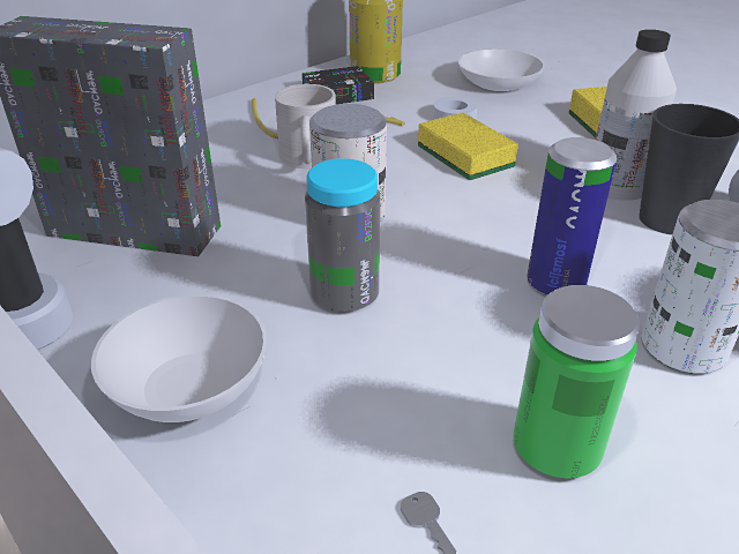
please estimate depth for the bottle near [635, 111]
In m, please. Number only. 0.690
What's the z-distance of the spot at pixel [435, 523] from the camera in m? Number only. 0.424
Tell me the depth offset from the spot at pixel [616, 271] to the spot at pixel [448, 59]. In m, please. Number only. 0.468
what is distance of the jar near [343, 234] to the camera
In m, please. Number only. 0.538
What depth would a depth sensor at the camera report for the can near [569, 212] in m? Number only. 0.553
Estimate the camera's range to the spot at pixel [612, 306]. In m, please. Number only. 0.407
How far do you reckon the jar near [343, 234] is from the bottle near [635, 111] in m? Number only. 0.351
